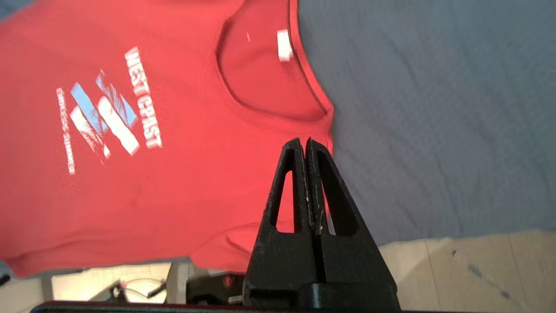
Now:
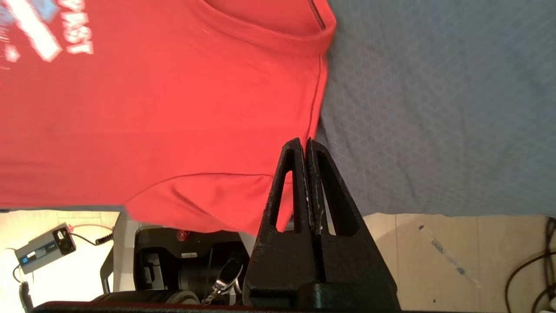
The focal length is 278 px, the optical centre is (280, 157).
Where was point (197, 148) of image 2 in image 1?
[244, 206]
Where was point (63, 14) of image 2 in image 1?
[141, 120]
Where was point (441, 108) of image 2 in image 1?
[420, 158]
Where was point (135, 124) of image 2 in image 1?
[196, 193]
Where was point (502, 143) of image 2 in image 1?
[473, 178]
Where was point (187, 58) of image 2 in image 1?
[231, 143]
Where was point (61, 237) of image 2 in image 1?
[117, 293]
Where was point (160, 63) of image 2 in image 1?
[212, 148]
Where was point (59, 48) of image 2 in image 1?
[139, 144]
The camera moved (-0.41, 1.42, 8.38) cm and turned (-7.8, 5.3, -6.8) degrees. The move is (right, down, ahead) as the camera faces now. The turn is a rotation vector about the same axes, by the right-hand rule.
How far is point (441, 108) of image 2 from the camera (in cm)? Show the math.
In image 1: (420, 158)
Lens distortion: small
With the camera's turn undone = (420, 158) rotated by (7.8, -5.3, 6.8) degrees = (391, 135)
Shift in x = 391 - 441 = -50 px
Pixels from centre = 391 - 280 = 111 px
Depth = (focal length * move right - pixels from centre * move ahead) / shift = (278 * (-0.41) - 111 * 8.38) / (-50) = (-113.98 - 930.18) / (-50) = -1044.16 / (-50) = 20.9 cm
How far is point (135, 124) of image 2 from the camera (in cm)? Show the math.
In image 1: (196, 193)
Lens distortion: small
With the camera's turn undone = (196, 193) rotated by (7.8, -5.3, 6.8) degrees = (166, 144)
Shift in x = 166 - 135 = 31 px
Pixels from centre = 166 - 280 = -114 px
Depth = (focal length * move right - pixels from centre * move ahead) / shift = (278 * (-0.41) - (-114) * 8.38) / 31 = (-113.98 - (-955.32)) / 31 = 841.34 / 31 = 27.1 cm
